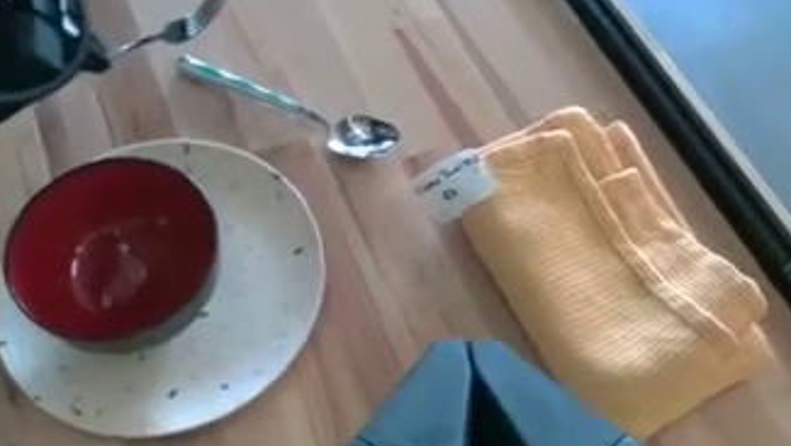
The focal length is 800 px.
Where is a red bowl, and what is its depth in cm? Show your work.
Pixel: (110, 244)
Edge pixels: (6, 252), (215, 252)
Size in the image = 215 - 6 = 209 px
Actual size ≈ 11.3 cm
Distance = focal length * actual size / size in the image = 800 * 11.3 / 209 = 43.3 cm
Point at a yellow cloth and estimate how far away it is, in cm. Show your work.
Pixel: (636, 308)
Edge pixels: (529, 128), (700, 404)
Size in the image = sqrt((700 - 529)^2 + (404 - 128)^2) = 325 px
Actual size ≈ 19.6 cm
Distance = focal length * actual size / size in the image = 800 * 19.6 / 325 = 48.2 cm
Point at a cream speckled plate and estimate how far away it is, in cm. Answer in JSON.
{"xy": [144, 393], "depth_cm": 45.9}
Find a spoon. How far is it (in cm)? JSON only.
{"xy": [361, 137], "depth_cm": 55.6}
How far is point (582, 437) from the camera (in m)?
0.075
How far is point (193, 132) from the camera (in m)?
0.558
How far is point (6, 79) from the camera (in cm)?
41.4
